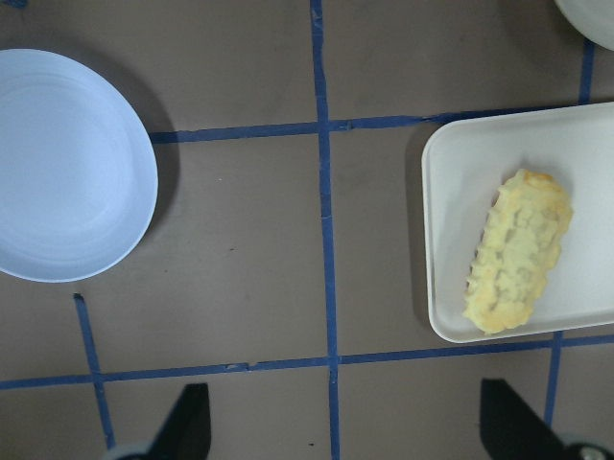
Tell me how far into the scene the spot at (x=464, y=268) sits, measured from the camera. 43.8cm
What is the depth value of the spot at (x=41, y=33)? 37.2cm
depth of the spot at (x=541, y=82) 39.5cm
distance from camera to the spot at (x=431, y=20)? 37.8cm
